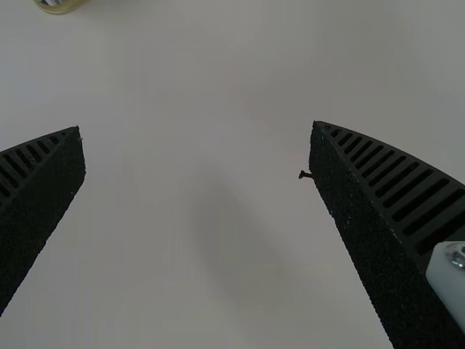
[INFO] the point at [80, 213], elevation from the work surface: 0.0 centimetres
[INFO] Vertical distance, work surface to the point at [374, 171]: 12.7 centimetres
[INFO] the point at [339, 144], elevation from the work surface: 11.3 centimetres
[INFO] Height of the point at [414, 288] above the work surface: 14.8 centimetres
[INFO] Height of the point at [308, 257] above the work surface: 0.0 centimetres
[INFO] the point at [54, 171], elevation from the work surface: 11.4 centimetres
